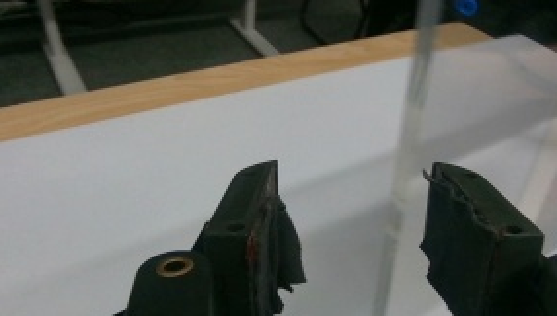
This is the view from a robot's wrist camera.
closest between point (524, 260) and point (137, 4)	point (524, 260)
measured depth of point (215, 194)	29.9 centimetres
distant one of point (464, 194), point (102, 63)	point (102, 63)
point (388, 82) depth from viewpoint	45.1 centimetres
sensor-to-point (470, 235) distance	8.0 centimetres
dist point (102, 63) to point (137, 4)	55.2 centimetres
